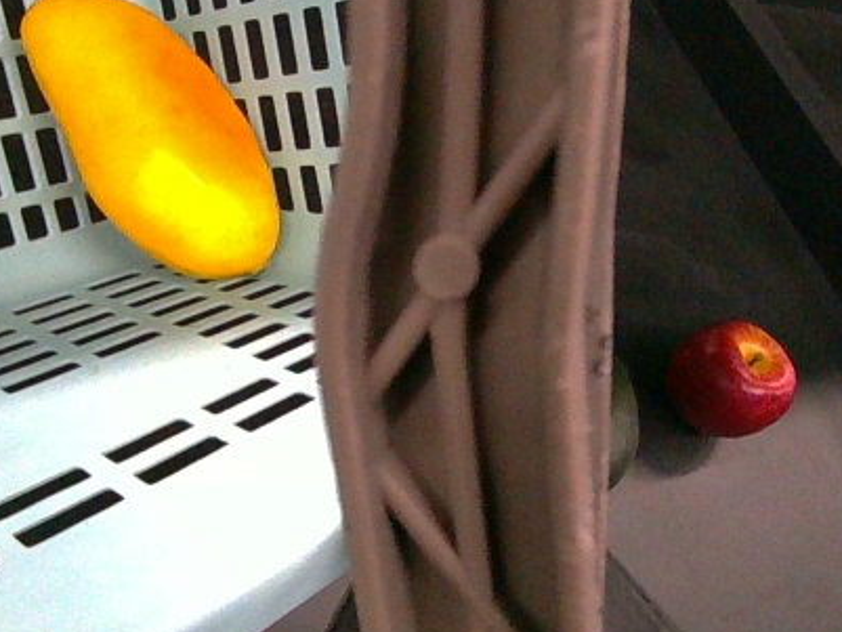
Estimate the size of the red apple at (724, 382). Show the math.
Physical size ≈ 8.0 cm
Edge pixels: (676, 407), (783, 353)
Apparent size = sqrt((783 - 676)^2 + (407 - 353)^2) = 120 px
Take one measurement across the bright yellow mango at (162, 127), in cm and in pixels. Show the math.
Physical size ≈ 5.9 cm
Edge pixels: (80, 166), (230, 96)
Apparent size = sqrt((230 - 80)^2 + (166 - 96)^2) = 166 px
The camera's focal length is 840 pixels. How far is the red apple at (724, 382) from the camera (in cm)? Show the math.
Depth = focal length * physical size / apparent size = 840 * 8.0 / 120 = 56.0 cm
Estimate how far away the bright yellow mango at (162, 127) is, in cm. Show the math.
Depth = focal length * physical size / apparent size = 840 * 5.9 / 166 = 29.9 cm
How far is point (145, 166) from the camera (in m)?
0.290
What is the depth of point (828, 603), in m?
0.556
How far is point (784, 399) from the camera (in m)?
0.555
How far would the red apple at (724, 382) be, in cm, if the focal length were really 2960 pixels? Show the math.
Depth = focal length * physical size / apparent size = 2960 * 8.0 / 120 = 197.3 cm
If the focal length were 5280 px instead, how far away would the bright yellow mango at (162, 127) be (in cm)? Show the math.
Depth = focal length * physical size / apparent size = 5280 * 5.9 / 166 = 187.7 cm
